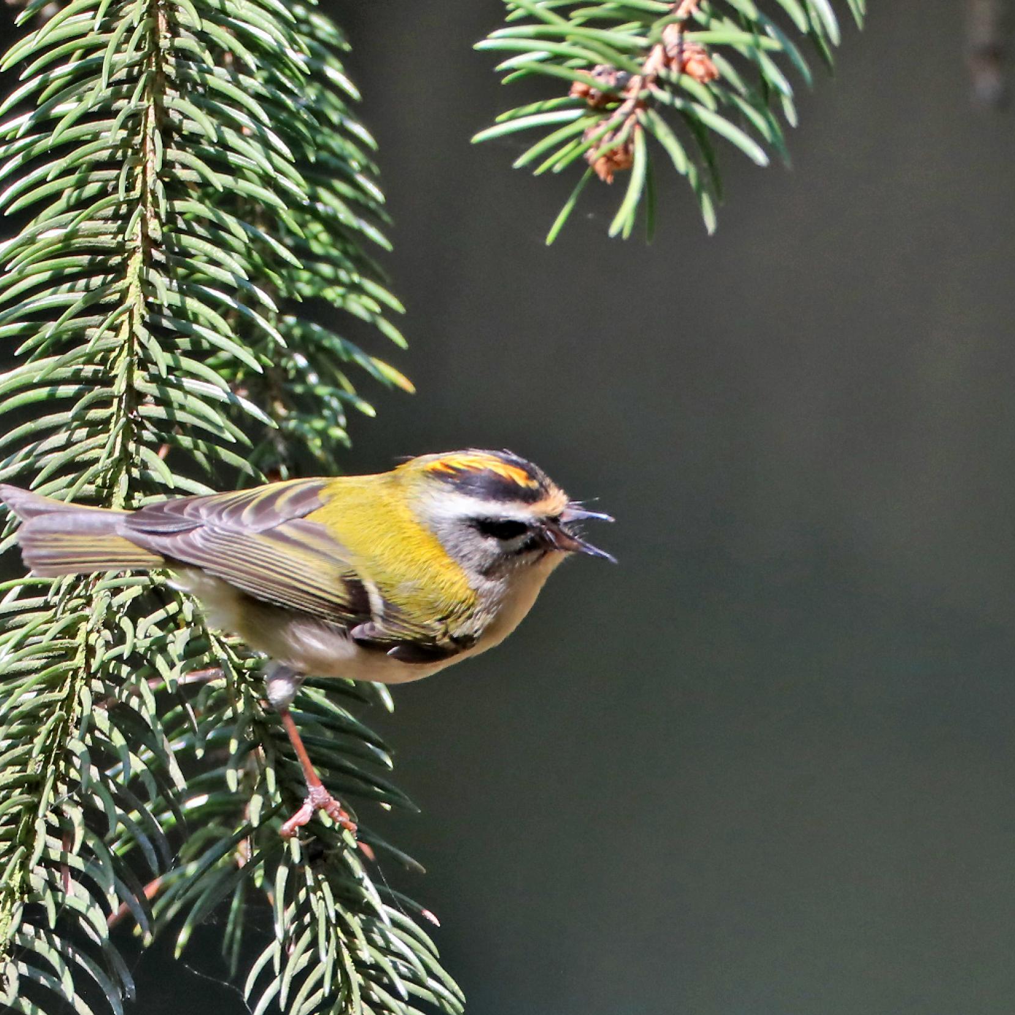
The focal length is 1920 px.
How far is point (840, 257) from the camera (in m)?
0.38
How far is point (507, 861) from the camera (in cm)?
38.8
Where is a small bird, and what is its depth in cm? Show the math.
Pixel: (340, 564)
Opposite edges: (26, 564), (610, 559)
Span in pixels = √((610 - 26)² + (564 - 559)²) = 584 px
Real span ≈ 8.5 cm
Distance = focal length · real span / span in pixels = 1920 · 8.5 / 584 = 27.9 cm
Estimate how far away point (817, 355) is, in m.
0.39
